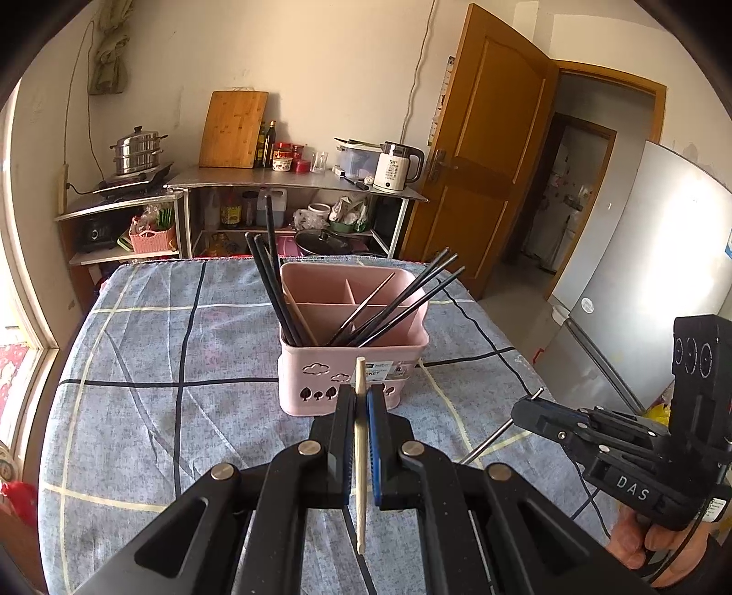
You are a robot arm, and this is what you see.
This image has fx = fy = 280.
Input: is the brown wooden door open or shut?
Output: Open
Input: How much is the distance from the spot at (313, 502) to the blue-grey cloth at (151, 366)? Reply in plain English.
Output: The 3D distance between the spot at (313, 502) and the blue-grey cloth at (151, 366) comes to 346 millimeters.
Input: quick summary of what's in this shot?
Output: A gripper holds a light-coloured stick over a cloth-covered table with a pink bin of dark sticks, with kitchen shelves behind and a second gripper labelled DAS at the right.
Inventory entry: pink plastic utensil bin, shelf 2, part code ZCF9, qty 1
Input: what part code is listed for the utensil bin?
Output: ZCF9
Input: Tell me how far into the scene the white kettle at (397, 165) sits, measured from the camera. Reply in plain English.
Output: The distance between the lens and the white kettle at (397, 165) is 1128 millimeters.
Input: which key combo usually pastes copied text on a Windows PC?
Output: Ctrl+V
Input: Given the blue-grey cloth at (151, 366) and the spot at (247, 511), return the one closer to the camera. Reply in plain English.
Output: The blue-grey cloth at (151, 366) and the spot at (247, 511) differ in depth, and the closer of them is the spot at (247, 511).
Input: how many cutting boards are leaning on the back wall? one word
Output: One
